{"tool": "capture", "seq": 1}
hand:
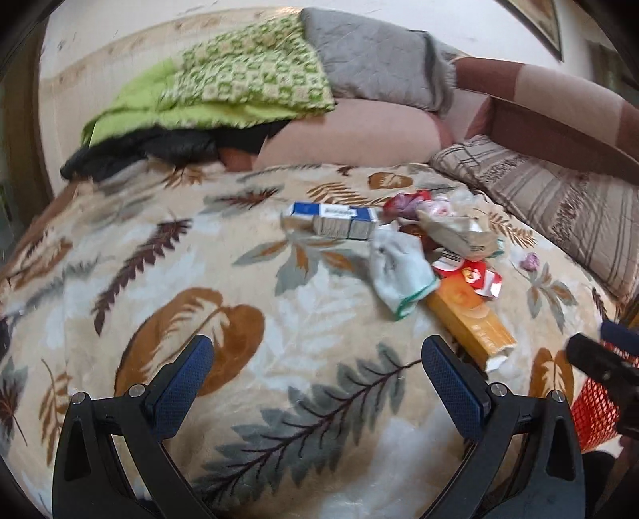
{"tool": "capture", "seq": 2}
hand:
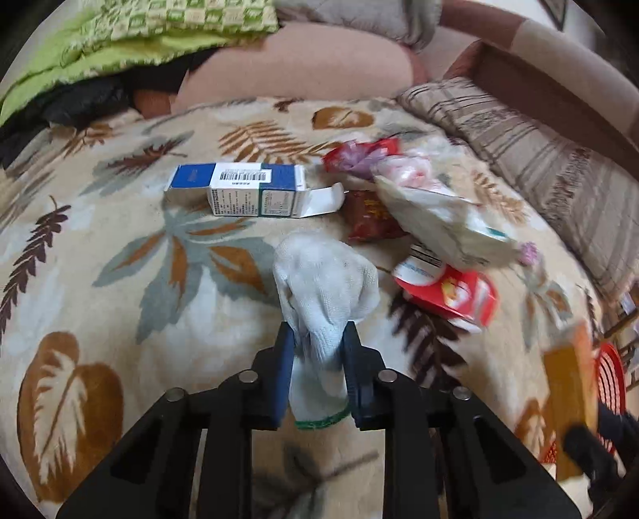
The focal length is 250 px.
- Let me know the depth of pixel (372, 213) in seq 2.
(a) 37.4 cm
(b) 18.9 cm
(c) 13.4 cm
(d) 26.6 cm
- b
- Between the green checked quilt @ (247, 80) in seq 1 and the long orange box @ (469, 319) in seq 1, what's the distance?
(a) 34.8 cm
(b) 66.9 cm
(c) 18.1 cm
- b
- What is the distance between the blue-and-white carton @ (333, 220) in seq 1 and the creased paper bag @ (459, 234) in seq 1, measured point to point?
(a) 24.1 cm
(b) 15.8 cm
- b
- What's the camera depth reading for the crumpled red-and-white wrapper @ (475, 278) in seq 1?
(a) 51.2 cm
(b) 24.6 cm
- b
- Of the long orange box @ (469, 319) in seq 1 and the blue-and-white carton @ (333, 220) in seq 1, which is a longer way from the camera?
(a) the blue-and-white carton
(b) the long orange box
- a
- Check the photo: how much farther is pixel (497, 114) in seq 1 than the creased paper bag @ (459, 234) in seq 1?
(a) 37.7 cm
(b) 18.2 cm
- a
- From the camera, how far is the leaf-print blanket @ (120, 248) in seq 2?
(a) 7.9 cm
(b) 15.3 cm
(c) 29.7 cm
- b
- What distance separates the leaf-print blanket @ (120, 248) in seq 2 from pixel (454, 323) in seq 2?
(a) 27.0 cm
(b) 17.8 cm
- a
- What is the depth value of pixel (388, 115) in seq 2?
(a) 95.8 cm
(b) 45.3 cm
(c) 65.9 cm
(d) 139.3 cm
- b
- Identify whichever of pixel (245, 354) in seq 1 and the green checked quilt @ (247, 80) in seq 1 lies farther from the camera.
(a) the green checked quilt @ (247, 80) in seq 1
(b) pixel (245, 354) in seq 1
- a
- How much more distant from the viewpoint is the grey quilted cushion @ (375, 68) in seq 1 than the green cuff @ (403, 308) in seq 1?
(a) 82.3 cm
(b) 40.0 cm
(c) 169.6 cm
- b
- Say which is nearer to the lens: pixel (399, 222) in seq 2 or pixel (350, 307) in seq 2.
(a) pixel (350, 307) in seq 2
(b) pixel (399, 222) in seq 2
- a
